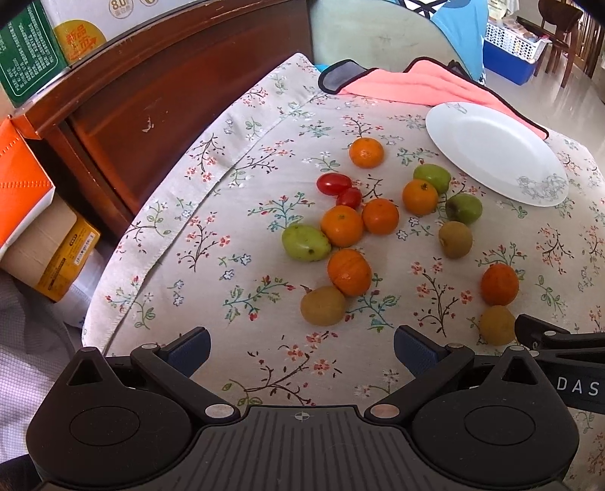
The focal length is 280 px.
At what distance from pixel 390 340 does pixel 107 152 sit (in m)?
0.286

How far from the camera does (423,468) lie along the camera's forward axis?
1.58 inches

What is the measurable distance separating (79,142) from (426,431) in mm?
292

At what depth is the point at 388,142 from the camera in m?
0.285

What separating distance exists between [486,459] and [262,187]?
26.7cm

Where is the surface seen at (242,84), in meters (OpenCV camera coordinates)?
(-0.081, -0.235, 0.315)

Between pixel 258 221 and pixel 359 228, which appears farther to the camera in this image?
pixel 258 221

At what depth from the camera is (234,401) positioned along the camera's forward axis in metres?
0.168

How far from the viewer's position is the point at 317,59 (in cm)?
45.6

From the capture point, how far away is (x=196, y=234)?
0.811 ft

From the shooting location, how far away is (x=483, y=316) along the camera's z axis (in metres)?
0.169

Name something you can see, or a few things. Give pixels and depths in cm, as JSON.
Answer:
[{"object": "dark wooden cabinet", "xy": [171, 75], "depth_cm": 21.7}, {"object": "green fruits", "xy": [435, 175], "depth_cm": 22.5}]

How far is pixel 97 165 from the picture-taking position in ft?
0.658

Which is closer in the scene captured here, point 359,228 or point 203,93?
point 359,228

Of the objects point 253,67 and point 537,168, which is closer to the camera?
point 537,168

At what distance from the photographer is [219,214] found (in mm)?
256

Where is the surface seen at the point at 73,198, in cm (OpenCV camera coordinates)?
(-31.0, -8.5, 27.9)

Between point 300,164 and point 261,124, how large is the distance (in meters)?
0.099
